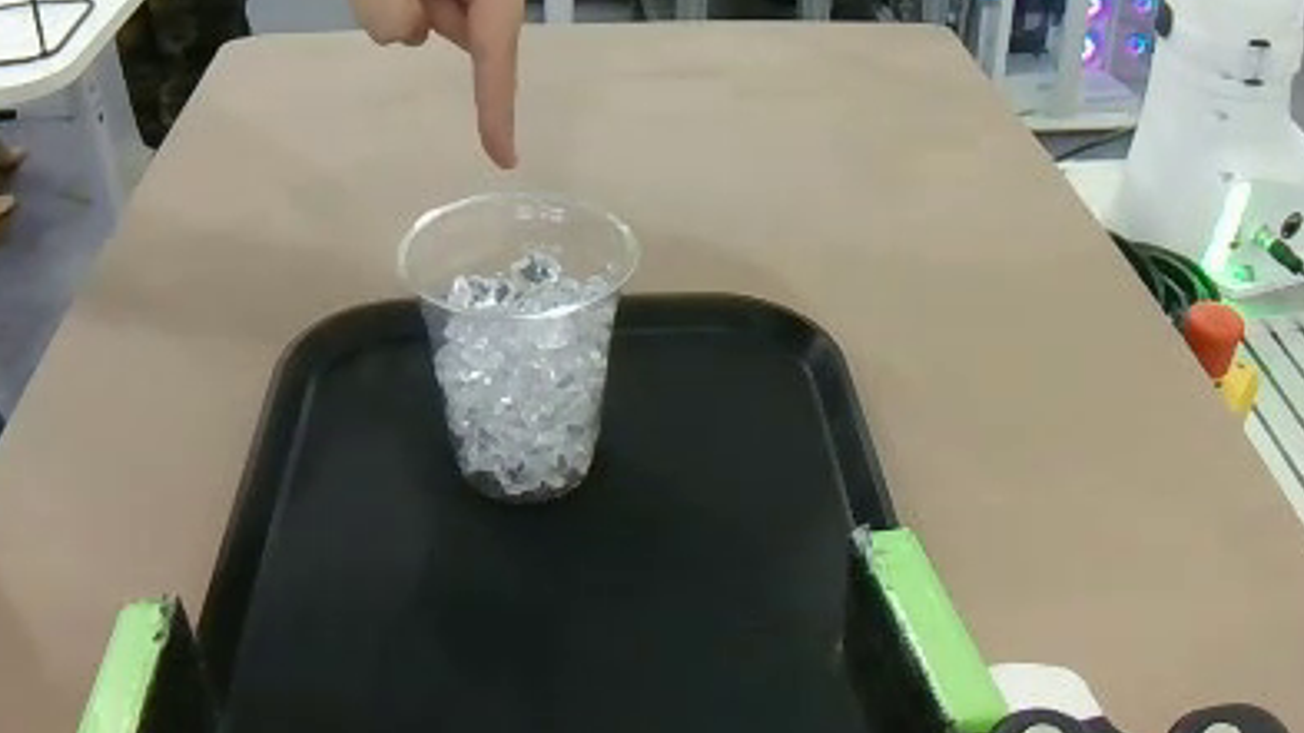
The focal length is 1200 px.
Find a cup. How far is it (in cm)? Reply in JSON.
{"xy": [515, 353], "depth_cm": 43.3}
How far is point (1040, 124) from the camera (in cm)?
263.1
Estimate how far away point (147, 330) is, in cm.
60.1
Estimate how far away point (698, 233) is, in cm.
66.9
